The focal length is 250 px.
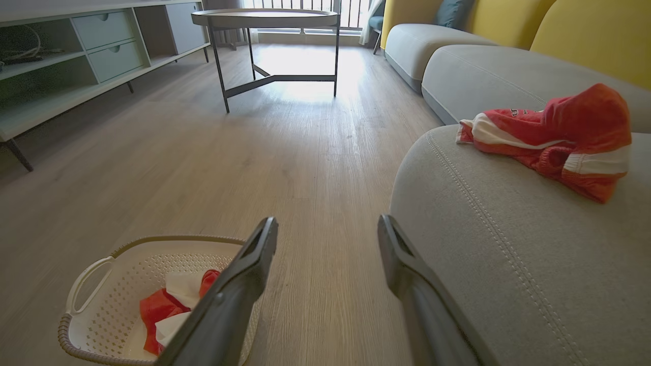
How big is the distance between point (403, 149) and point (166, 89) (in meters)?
1.636

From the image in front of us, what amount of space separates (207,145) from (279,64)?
4.930ft

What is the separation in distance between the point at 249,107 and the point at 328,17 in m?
0.637

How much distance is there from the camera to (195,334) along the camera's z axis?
62 mm

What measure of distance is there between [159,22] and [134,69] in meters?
0.484

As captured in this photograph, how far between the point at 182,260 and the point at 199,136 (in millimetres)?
817

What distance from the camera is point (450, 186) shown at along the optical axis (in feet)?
1.213

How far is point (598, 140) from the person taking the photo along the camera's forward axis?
25.8cm

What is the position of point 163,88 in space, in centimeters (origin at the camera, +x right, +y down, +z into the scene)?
(-111.4, -65.4, 173.6)

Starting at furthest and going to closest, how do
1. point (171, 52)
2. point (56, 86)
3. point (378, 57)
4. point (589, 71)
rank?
point (378, 57) → point (171, 52) → point (56, 86) → point (589, 71)

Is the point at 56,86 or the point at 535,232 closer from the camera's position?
the point at 535,232

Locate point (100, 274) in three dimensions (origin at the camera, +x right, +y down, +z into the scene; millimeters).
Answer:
(-395, 163, 434)

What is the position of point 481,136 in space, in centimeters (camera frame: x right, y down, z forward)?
(23.8, -6.8, 37.6)

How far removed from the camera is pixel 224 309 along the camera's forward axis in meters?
0.070

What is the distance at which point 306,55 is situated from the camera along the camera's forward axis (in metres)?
2.654

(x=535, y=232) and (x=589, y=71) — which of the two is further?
(x=589, y=71)

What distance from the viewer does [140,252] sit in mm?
481

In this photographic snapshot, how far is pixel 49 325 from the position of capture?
496 mm

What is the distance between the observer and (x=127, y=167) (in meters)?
0.964

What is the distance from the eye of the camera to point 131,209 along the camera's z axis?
0.780 metres

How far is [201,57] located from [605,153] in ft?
9.724

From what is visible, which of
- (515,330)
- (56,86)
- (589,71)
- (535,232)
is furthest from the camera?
(56,86)

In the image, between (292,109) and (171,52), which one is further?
(171,52)
